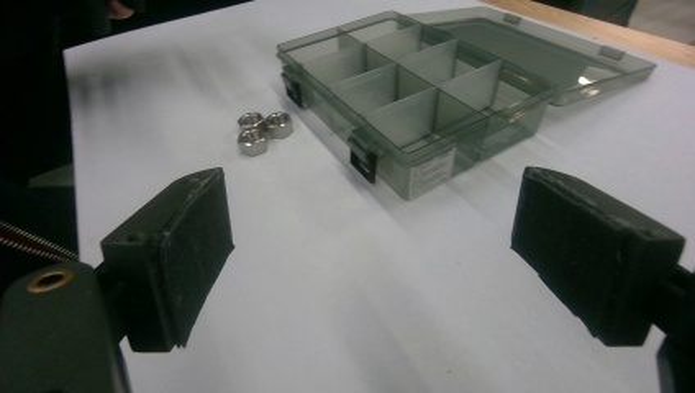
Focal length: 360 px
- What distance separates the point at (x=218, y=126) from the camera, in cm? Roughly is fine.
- 31 cm
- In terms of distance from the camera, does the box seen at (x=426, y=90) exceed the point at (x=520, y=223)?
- yes
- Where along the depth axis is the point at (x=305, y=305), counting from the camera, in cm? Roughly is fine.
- 19 cm
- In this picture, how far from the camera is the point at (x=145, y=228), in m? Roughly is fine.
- 0.06 m
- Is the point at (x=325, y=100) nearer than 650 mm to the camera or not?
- yes
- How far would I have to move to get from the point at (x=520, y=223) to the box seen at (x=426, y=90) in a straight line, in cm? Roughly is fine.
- 17 cm
